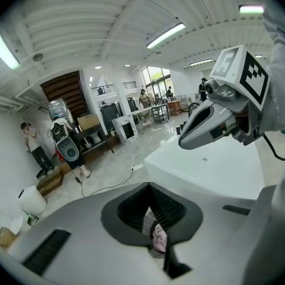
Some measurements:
What's the distance between the spot at <186, 191> and the spot at <165, 145> (m)? Leave out the unit.
0.42
What's the distance from my viewpoint to the spot at <165, 145> (m)? Leave out the unit.
0.74
The spot at <127, 140> or the spot at <78, 174>: which one is nearer the camera?
spot at <78, 174>
Tell me which of the spot at <102, 179> and the spot at <186, 191> sits nearer to the lens.
spot at <186, 191>
Which has the larger depth value, the spot at <103, 160> or the spot at <163, 171>?
spot at <103, 160>
Find the distance between the spot at <78, 174> and the spot at <163, 171>. Use m. Leave out the unit.
2.22
From the spot at <102, 179>, how far is the spot at <103, 160> (m)? Leave out the unit.
0.74
